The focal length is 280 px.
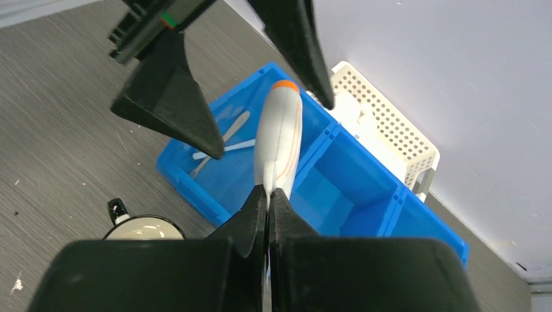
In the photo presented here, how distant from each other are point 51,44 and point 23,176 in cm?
22.5

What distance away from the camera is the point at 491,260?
65.4 cm

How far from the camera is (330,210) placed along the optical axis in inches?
20.41

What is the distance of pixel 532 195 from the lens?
1.866ft

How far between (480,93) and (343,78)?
0.25 m

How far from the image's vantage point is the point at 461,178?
0.63 m

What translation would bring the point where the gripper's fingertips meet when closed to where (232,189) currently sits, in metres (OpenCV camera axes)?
(-0.063, 0.030, 0.307)

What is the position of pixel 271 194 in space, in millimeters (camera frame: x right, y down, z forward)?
(-1, 16, 131)

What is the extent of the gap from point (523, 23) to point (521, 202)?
14.53 inches

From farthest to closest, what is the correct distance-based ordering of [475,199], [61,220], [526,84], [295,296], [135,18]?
[475,199] → [526,84] → [61,220] → [135,18] → [295,296]

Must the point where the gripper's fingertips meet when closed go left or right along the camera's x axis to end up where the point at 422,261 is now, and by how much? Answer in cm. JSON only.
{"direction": "right", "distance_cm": 2.0}

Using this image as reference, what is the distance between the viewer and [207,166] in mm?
455

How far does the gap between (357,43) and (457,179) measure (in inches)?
15.03

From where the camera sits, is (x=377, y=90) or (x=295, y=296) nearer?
(x=295, y=296)

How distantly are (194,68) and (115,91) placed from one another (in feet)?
0.49

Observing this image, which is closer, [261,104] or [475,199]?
[261,104]

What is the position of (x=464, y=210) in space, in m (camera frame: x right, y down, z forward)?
(0.463, 0.124, 0.672)

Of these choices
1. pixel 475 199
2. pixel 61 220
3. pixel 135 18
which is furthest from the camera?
pixel 475 199

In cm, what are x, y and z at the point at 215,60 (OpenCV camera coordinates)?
(-11.5, -20.1, 56.8)

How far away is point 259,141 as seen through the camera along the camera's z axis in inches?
6.73

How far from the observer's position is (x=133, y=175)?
0.40 m

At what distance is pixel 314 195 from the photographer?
1.701 ft

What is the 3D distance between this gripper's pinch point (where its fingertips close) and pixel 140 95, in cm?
10.1

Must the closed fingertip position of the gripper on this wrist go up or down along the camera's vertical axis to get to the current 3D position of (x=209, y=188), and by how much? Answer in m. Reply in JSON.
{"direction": "down", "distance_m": 0.028}

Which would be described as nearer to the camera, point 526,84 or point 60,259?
point 60,259

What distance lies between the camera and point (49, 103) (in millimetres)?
400

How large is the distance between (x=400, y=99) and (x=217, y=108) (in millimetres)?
415
